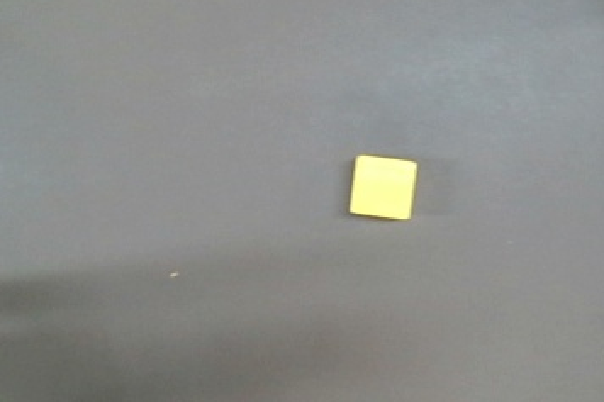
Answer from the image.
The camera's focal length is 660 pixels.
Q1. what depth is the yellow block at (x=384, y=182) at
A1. 56.5 cm

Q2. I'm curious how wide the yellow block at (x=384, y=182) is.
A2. 5.4 cm

